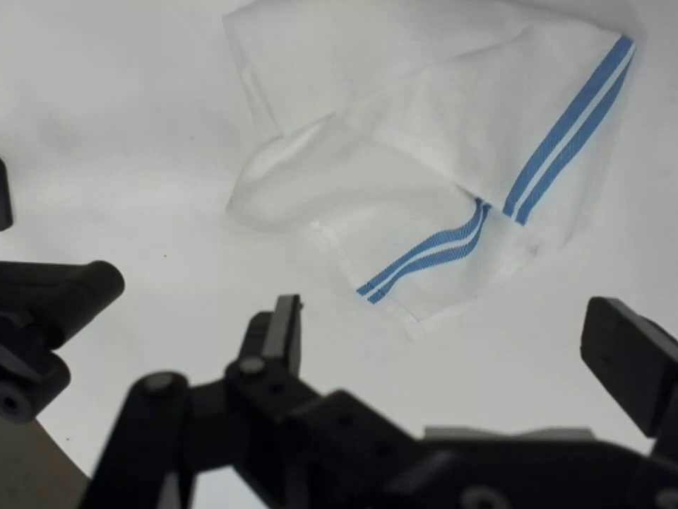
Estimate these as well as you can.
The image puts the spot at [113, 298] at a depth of 298 mm.
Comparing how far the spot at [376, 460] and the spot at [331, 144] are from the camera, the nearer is the spot at [376, 460].
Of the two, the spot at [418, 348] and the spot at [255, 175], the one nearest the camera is the spot at [255, 175].
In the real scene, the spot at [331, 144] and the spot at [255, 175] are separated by 70 mm, point to point.
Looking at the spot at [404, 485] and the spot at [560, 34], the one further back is the spot at [560, 34].
